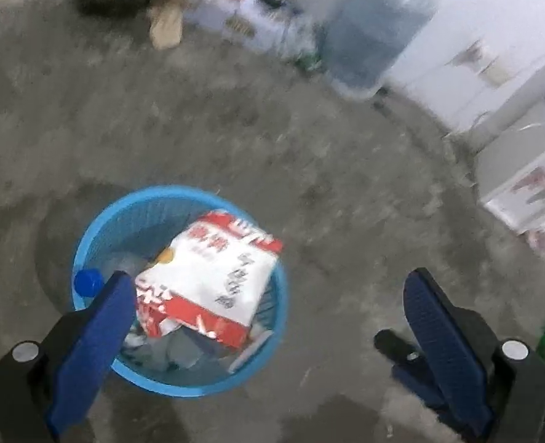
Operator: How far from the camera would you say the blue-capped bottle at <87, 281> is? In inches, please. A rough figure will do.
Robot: Depth: 14in.
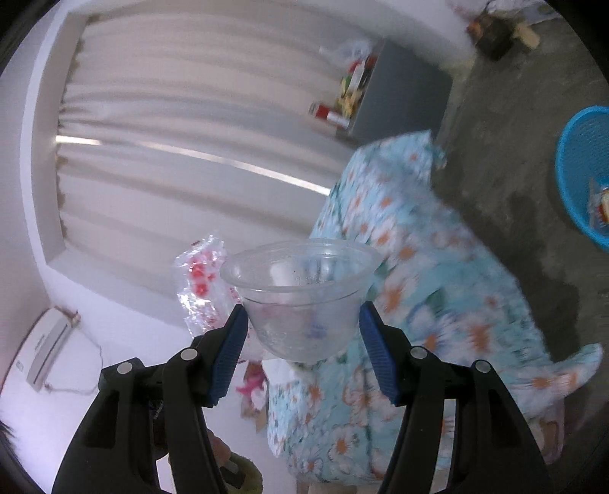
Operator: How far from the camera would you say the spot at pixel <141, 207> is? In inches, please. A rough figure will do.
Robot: Depth: 47in.
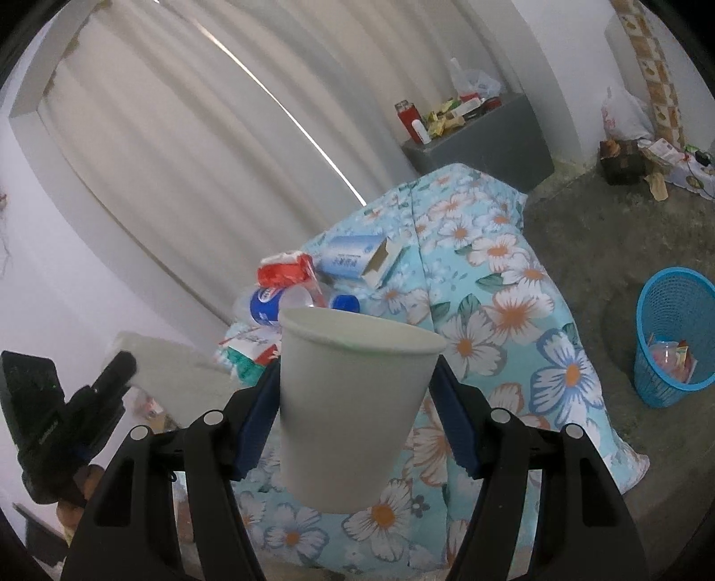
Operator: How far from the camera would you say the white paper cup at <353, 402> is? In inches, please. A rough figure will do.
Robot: Depth: 3in.
